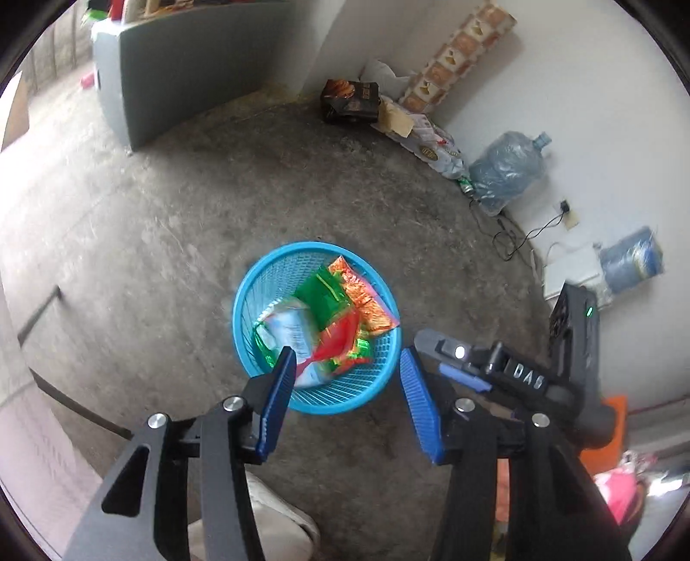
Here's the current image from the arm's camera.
- the depth at point 180,373? In cm, please. A rough figure will do. Format: JSON
- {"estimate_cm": 43}
- the depth at point 465,323? In cm, please. A rough figure will do. Format: JSON
- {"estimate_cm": 79}
- the depth at point 444,425? In cm, please. A rough figure will do. Format: JSON
- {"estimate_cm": 8}
- the depth at point 273,85? In cm, please. A rough figure will do. Format: JSON
- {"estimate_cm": 81}
